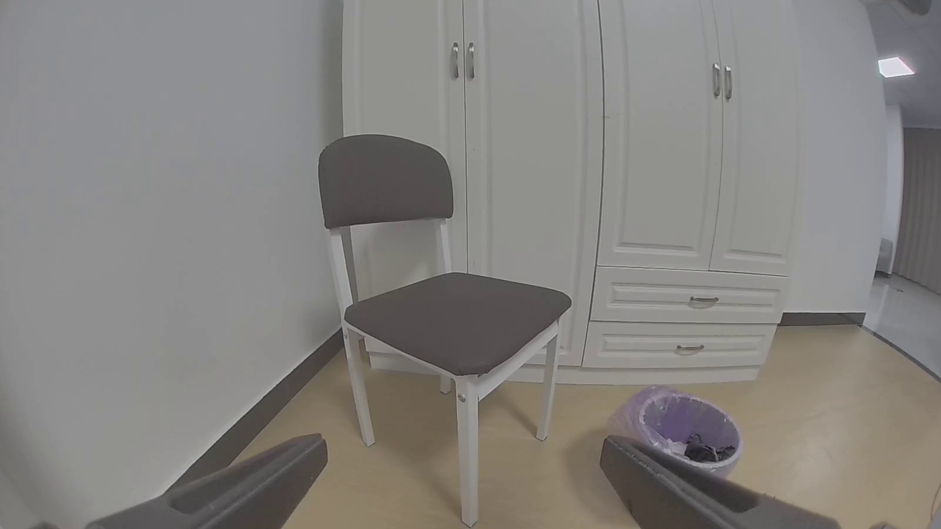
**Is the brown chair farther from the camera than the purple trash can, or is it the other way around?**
the purple trash can

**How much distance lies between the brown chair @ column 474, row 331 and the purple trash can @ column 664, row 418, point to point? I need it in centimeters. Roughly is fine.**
around 51 centimetres

